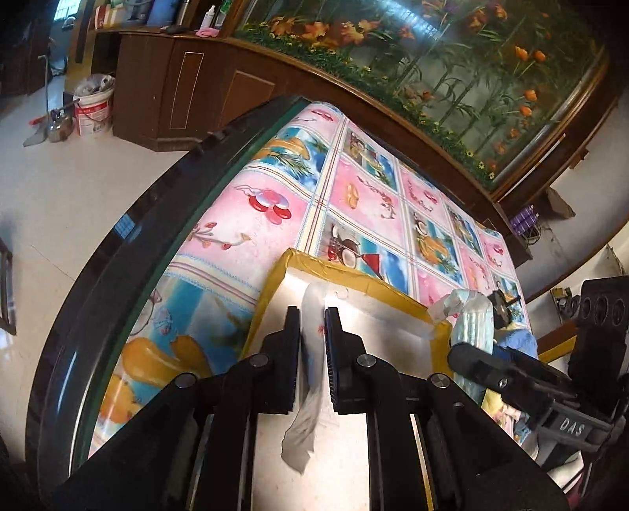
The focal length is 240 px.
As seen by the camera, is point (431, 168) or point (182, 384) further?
point (431, 168)

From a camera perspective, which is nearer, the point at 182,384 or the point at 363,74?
the point at 182,384

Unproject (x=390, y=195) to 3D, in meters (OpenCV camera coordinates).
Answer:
(0.134, -0.106, 0.389)

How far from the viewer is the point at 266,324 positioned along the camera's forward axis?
0.148 metres

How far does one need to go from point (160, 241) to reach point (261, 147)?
0.175 meters

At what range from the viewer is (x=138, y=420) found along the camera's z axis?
0.044 m

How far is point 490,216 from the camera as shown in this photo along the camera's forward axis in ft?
4.018

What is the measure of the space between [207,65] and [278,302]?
1303 mm

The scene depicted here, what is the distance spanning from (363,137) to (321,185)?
0.870ft

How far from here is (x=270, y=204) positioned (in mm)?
232

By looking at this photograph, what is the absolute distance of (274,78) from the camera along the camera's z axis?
91.6 cm

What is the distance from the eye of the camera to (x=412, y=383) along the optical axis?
0.069 meters

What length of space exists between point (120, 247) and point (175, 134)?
4.530 feet

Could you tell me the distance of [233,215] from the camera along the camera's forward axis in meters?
0.204

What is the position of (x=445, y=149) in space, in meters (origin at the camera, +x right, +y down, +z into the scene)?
(0.735, -0.591, 1.094)

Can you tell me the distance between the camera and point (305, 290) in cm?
19.0

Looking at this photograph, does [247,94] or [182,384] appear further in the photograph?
[247,94]

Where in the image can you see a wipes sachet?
[313,342]
